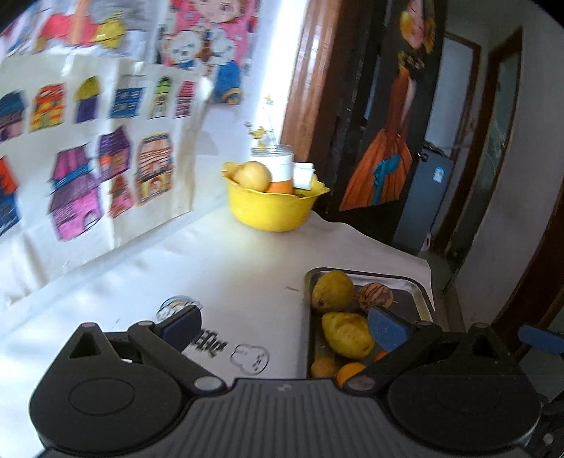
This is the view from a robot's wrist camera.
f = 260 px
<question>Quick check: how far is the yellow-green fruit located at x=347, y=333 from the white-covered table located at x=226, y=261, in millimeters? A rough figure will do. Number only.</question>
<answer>227</answer>
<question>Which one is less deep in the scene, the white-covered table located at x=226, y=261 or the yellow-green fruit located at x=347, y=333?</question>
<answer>yellow-green fruit</answer>
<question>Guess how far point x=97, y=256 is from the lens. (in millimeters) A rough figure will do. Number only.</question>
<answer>288</answer>
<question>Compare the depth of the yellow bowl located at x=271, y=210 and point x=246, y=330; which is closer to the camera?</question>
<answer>point x=246, y=330</answer>
